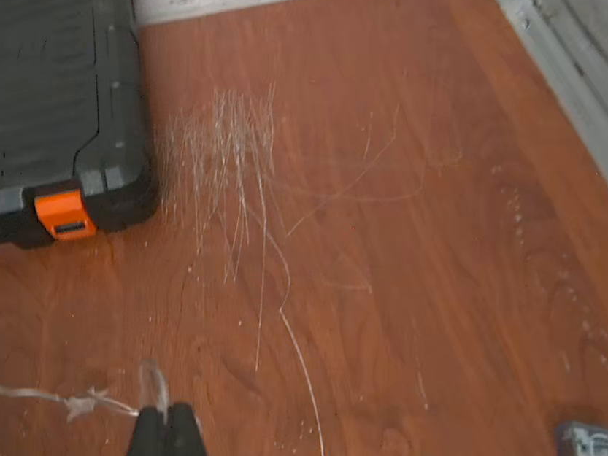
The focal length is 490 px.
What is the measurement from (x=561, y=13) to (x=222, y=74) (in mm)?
346

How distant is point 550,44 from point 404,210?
0.23 meters

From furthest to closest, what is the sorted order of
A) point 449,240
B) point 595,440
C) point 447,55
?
point 447,55, point 449,240, point 595,440

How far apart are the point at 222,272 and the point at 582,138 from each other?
310 mm

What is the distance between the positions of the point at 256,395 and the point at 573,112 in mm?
346

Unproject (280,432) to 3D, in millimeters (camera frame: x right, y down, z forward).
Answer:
(-20, 123, 348)

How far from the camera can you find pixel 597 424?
372 millimetres

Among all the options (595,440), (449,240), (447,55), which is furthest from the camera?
(447,55)

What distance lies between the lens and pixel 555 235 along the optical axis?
0.42m

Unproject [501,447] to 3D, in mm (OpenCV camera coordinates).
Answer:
(110, 119, 359)

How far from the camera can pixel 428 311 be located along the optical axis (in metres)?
0.39

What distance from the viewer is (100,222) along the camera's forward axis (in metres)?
0.36

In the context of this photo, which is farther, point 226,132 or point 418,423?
point 226,132

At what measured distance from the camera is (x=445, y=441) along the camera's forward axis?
1.172 feet

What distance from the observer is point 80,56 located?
15.19 inches

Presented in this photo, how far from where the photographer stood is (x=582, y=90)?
501 mm

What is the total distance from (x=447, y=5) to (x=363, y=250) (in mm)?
275

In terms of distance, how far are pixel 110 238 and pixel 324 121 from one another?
0.703ft

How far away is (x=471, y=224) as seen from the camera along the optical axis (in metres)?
0.42

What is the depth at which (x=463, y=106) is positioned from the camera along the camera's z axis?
0.47 metres

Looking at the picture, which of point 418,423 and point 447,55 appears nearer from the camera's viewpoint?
point 418,423

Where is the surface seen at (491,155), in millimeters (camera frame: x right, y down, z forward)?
(144, -59, 452)

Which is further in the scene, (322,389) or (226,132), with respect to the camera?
(226,132)
